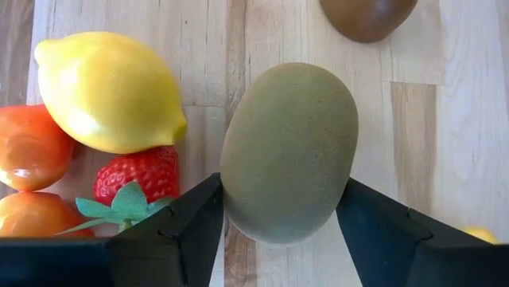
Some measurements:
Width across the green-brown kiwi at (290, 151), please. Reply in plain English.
4.6 centimeters, roughly.
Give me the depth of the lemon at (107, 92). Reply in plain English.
The depth is 8.3 centimeters.
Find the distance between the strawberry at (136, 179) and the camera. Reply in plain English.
9.0 centimeters.
